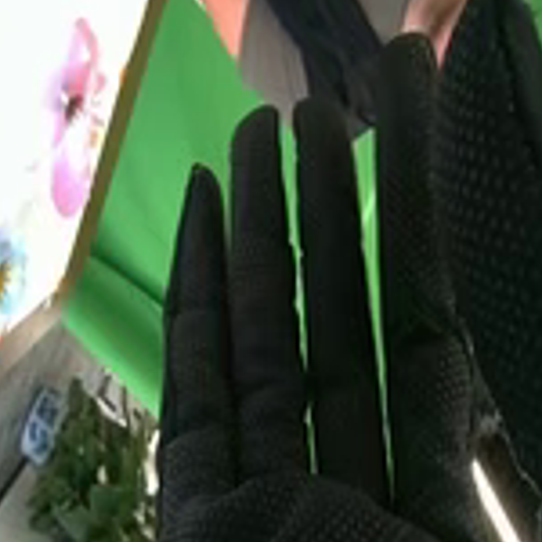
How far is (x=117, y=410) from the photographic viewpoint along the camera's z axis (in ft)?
9.370

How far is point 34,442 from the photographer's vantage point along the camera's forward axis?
103.14 inches

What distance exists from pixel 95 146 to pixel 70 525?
2.781 metres

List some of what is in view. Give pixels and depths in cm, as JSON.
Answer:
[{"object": "pink flower", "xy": [74, 117], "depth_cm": 29.4}]

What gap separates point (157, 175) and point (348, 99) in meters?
0.666

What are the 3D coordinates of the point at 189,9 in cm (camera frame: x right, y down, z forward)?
(-23.2, -42.4, 121.8)

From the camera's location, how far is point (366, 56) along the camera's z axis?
84.9 centimetres

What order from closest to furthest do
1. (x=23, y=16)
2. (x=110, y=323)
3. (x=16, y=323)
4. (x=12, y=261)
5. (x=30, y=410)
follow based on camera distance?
1. (x=23, y=16)
2. (x=12, y=261)
3. (x=16, y=323)
4. (x=110, y=323)
5. (x=30, y=410)

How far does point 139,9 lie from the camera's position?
370mm

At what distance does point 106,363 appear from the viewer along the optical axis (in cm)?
142.0

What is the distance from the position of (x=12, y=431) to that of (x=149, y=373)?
1.370 meters

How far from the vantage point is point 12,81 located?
23.6 cm

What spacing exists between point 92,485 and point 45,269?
103.32 inches

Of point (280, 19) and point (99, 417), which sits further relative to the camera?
point (99, 417)

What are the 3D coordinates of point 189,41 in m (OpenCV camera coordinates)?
(-0.235, -0.375, 1.230)

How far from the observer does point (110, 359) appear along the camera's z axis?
1.419 meters

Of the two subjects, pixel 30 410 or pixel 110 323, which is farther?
pixel 30 410

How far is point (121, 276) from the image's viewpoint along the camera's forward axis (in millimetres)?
1399
